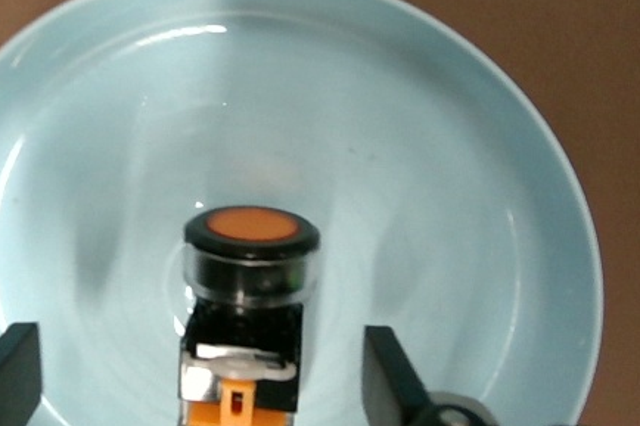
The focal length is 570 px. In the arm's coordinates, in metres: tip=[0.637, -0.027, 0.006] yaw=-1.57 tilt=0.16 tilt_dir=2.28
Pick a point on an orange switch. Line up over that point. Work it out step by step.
Orange switch: at (241, 358)
Spot straight below the gripper: (201, 359)
Offset right in the image ≈ 0.015 m
Offset up in the image ≈ 0.017 m
Image right, in the arm's axes = (cos(yaw), sin(yaw)) = (cos(-1.57), sin(-1.57)) = (0.001, -1.000)
Image up, in the arm's axes = (-sin(yaw), cos(yaw)) = (1.000, 0.001)
Move = offset right · image right + offset up · image up = 0.015 · (0.001, -1.000) + 0.017 · (1.000, 0.001) = (0.017, -0.015) m
Target = tip + move = (0.637, -0.027) + (0.017, -0.015) = (0.654, -0.042) m
Distance to move = √(0.017² + (-0.015)²) = 0.023 m
Already lined up (within 0.02 m)? 0.023 ≥ 0.02, so no
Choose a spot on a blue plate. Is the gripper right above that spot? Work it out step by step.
Blue plate: at (56, 167)
Spot straight below the gripper: (201, 359)
Offset right in the image ≈ -0.040 m
Offset up in the image ≈ 0.056 m
Image right, in the arm's axes = (cos(yaw), sin(yaw)) = (cos(-1.57), sin(-1.57)) = (0.001, -1.000)
Image up, in the arm's axes = (-sin(yaw), cos(yaw)) = (1.000, 0.001)
Move = offset right · image right + offset up · image up = -0.040 · (0.001, -1.000) + 0.056 · (1.000, 0.001) = (0.056, 0.040) m
Target = tip + move = (0.637, -0.027) + (0.056, 0.040) = (0.693, 0.013) m
Distance to move = √(0.056² + 0.040²) = 0.069 m
Lined up (within 0.02 m)? 0.069 ≥ 0.02, so no
